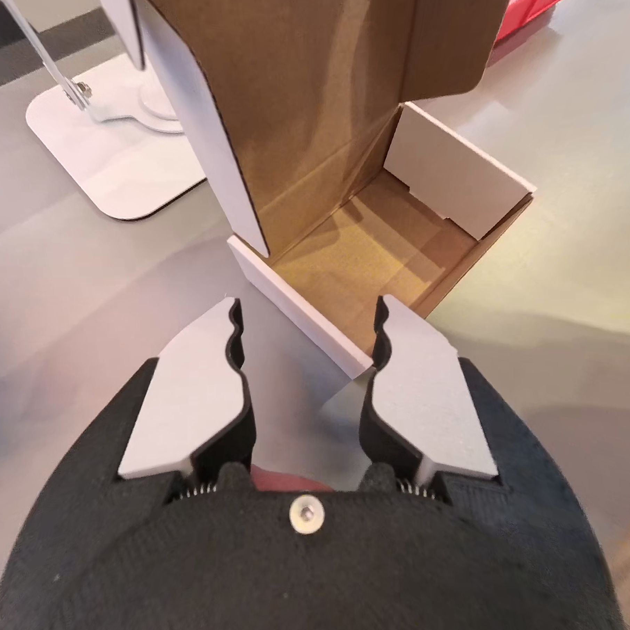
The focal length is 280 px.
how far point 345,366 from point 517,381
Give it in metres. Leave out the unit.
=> 0.123
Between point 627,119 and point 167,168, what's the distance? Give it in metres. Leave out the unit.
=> 0.424
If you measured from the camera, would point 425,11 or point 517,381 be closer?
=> point 425,11
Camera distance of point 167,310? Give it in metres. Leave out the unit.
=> 0.197
